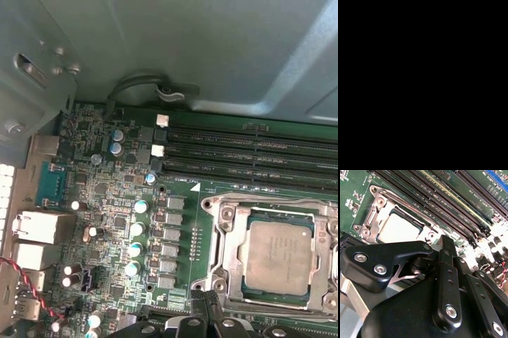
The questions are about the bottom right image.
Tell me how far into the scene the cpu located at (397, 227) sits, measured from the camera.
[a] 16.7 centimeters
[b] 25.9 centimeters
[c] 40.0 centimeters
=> [a]
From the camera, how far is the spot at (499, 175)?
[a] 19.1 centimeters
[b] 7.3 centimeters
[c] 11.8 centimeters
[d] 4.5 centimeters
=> [c]
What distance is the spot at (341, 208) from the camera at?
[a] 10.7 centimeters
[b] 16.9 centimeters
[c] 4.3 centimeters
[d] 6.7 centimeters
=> [b]
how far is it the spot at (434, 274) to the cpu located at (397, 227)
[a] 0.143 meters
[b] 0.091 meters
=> [b]
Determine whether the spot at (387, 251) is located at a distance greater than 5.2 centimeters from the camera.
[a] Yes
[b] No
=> [a]
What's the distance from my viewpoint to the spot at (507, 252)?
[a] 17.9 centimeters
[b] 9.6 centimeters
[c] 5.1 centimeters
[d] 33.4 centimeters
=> [a]
